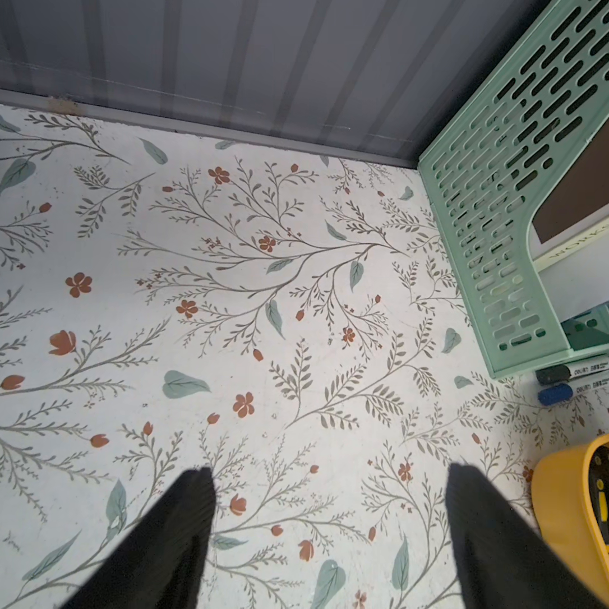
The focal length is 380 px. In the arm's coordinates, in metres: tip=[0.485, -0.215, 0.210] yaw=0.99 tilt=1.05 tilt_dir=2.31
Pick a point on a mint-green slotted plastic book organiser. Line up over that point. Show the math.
Mint-green slotted plastic book organiser: at (504, 168)
Where the gripper would land: (210, 499)
Gap right in the picture ≈ 0.219 m
Gap up in the picture ≈ 0.255 m
Picture right, in the arm's axes = (cos(yaw), sin(yaw)) = (cos(0.99), sin(0.99)) = (0.549, 0.836)
Picture up, in the arm's axes = (-sin(yaw), cos(yaw)) = (-0.836, 0.549)
Move = gap right × picture right + gap up × picture up = 0.219 × (0.549, 0.836) + 0.255 × (-0.836, 0.549) = (-0.093, 0.323) m
New position = tip + move = (0.485, -0.215) + (-0.093, 0.323) = (0.392, 0.108) m
Length of the move = √((-0.093)² + 0.323²) = 0.336 m
Already lined up (within 0.02 m)? 0.336 ≥ 0.02, so no
